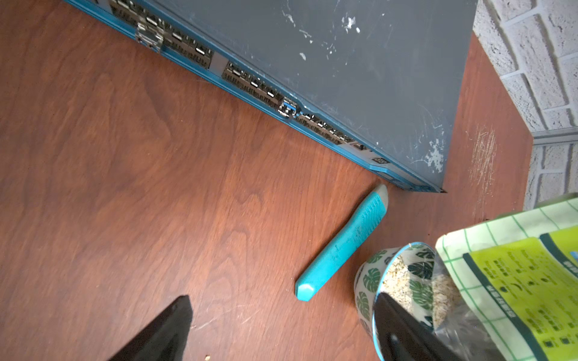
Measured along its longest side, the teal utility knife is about 0.154 m.
